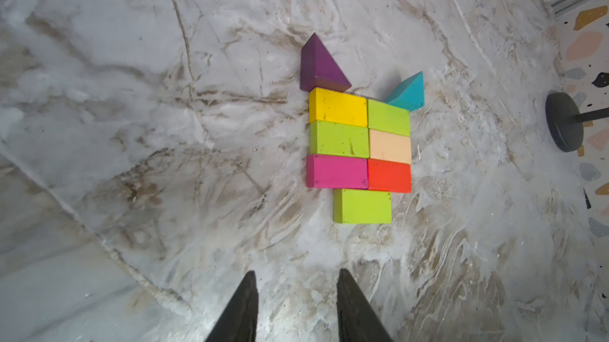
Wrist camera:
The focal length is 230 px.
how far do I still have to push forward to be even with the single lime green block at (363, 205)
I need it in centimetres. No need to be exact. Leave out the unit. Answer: 11
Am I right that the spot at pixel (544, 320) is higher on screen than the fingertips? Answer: no
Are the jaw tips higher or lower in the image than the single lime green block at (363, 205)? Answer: lower
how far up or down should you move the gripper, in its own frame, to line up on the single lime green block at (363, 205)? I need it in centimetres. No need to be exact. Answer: down: 5
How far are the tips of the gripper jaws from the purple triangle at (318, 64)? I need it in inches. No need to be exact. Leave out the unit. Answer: 6
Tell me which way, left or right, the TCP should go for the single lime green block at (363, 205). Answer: right
